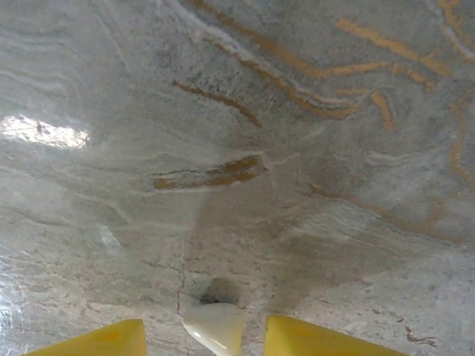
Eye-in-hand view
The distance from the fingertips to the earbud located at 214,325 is 0.7 centimetres.
